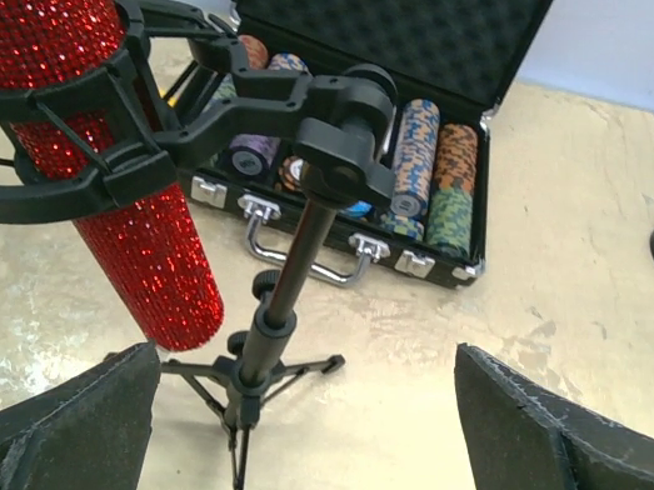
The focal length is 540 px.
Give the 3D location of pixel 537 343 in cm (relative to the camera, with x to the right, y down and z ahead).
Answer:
(18.8, 8.8, 47.3)

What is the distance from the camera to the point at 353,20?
55.9cm

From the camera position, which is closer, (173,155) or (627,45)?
(173,155)

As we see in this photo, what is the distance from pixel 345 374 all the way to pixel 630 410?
0.855 feet

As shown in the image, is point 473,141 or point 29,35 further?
point 473,141

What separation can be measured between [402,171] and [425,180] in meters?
0.023

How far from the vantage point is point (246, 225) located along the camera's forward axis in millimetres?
464

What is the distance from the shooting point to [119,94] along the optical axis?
0.453 feet

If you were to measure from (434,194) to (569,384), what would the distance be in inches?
8.10

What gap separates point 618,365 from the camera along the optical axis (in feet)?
1.581

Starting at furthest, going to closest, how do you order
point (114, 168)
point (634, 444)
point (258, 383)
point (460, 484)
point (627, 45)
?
point (627, 45) > point (460, 484) > point (258, 383) > point (114, 168) > point (634, 444)

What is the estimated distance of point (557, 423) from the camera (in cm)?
8.7

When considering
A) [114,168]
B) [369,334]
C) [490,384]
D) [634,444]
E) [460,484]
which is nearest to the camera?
[634,444]

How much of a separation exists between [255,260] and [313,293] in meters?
0.055

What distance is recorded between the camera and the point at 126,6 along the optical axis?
0.153 metres

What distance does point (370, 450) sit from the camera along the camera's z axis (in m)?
0.379

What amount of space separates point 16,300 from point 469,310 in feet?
1.177

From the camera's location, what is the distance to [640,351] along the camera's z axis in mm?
499

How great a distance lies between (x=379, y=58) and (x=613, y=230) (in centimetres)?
32.0

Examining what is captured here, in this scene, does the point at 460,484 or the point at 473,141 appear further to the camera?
the point at 473,141

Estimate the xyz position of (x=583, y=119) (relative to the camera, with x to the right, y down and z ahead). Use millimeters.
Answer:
(339, -166, 707)

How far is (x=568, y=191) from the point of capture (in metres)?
0.609

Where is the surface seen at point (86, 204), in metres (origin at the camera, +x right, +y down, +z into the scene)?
(-0.062, -0.010, 0.139)
